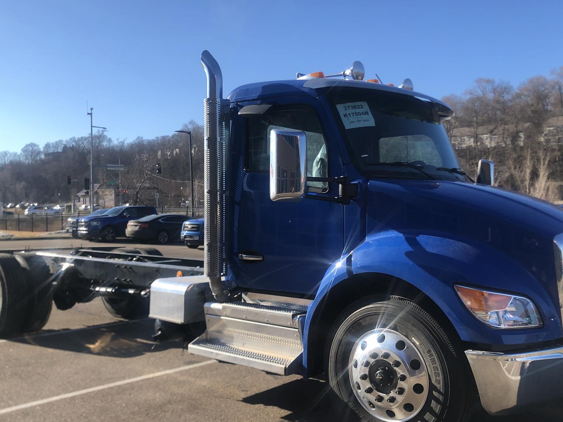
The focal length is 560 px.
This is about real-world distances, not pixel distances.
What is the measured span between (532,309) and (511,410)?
23.3 inches

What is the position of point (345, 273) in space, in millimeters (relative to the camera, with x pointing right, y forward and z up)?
(428, 3710, -423)

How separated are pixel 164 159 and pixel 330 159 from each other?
36574 millimetres

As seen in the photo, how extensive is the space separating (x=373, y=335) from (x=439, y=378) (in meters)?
0.50

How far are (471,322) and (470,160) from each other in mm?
4419

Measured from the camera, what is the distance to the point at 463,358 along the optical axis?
323 centimetres

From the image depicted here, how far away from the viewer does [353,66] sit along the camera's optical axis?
181 inches

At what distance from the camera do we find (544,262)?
10.5 ft

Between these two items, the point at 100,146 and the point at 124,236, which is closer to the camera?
the point at 124,236

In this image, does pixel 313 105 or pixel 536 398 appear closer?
pixel 536 398

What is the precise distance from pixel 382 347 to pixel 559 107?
52.8m

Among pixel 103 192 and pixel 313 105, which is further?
pixel 103 192

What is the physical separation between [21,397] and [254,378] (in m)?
2.07

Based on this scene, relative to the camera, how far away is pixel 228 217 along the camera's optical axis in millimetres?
4721

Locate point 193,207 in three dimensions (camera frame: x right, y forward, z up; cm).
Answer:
(-671, 4284, 26)

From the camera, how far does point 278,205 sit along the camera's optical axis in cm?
441

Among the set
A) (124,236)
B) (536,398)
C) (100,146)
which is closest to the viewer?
(536,398)

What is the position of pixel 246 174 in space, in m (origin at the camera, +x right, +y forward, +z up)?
(-0.29, 4.64, 0.30)

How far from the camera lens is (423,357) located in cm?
334

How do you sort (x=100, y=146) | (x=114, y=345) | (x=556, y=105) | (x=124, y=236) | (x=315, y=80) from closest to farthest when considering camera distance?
(x=315, y=80) < (x=114, y=345) < (x=124, y=236) < (x=556, y=105) < (x=100, y=146)

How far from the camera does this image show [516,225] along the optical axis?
333 centimetres

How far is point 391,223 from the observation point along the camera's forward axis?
149 inches

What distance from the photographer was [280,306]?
4292 millimetres
